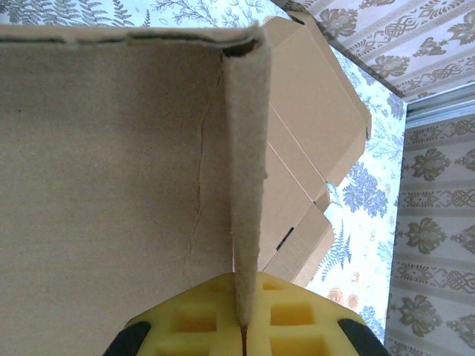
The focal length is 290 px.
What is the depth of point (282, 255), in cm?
37.6
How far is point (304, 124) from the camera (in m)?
0.43
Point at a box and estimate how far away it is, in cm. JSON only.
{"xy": [319, 131], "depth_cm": 44.9}
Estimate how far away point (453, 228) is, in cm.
50.0
